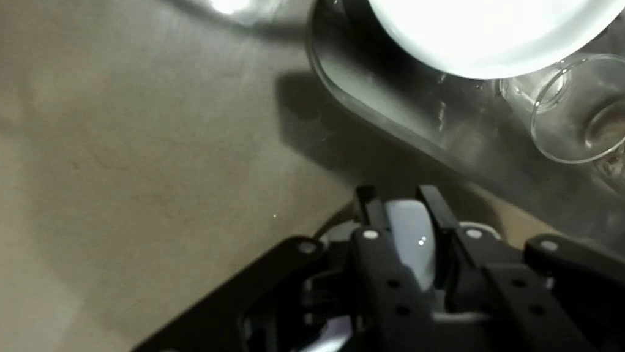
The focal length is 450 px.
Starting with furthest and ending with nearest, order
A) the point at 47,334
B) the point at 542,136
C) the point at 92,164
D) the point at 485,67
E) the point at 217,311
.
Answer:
1. the point at 542,136
2. the point at 485,67
3. the point at 47,334
4. the point at 92,164
5. the point at 217,311

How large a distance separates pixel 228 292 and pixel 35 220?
0.491 feet

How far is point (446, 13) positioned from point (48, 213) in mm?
238

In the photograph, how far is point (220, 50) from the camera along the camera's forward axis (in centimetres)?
16.6

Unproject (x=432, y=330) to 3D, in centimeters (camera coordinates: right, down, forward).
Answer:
(2.2, 2.8, 8.2)

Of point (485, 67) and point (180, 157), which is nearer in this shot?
point (180, 157)

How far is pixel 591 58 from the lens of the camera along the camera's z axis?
282 millimetres

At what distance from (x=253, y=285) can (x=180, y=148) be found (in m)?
0.099

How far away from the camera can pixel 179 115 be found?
0.589 feet

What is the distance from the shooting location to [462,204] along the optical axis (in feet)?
0.659

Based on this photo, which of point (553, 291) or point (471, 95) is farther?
point (471, 95)

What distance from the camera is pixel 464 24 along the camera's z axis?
10.63 inches

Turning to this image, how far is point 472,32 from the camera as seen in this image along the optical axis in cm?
27.1

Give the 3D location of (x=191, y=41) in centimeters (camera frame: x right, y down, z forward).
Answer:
(-4.4, -4.9, 16.4)

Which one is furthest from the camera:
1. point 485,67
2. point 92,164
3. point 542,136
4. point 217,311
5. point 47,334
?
point 542,136

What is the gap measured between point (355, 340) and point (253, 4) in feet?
0.389

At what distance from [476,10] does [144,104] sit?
0.201 metres

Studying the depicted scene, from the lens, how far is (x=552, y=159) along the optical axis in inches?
12.17

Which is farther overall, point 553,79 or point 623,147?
point 623,147

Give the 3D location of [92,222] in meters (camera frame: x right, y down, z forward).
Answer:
(-0.100, 0.021, 0.207)

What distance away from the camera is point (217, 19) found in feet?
0.526

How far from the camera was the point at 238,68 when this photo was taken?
0.169 m

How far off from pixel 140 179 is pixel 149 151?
0.015 metres
